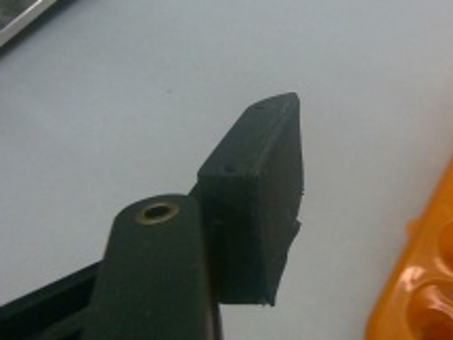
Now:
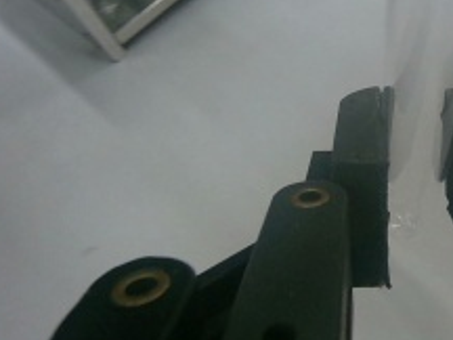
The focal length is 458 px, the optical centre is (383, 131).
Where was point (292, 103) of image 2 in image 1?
[123, 90]
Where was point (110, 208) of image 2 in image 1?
out of view
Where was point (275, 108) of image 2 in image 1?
[109, 95]
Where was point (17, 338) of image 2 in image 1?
out of view
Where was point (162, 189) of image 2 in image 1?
[9, 170]
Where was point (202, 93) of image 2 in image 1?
[47, 95]
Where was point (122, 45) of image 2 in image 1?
out of view
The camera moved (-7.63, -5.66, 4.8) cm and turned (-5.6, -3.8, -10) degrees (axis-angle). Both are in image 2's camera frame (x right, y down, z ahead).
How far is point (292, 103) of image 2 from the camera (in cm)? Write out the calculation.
In image 1: (123, 90)
Lens distortion: small
Corrected for the turn = (123, 90) rotated by (5.6, 3.8, 10) degrees = (172, 5)
Shift in x = 172 − 292 = -120 px
Pixels from centre = 172 − 383 = -211 px
Depth = (focal length × move right − pixels from centre × move ahead) ÷ shift = (458 × (-7.63) − (-211) × 4.8) ÷ (-120) = (-3494.54 − (-1012.8)) ÷ (-120) = -2481.74 ÷ (-120) = 20.7 cm
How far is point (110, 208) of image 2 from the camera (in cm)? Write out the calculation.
In image 1: out of view, so can't triangulate
Depth by eye ≈ 17.7 cm
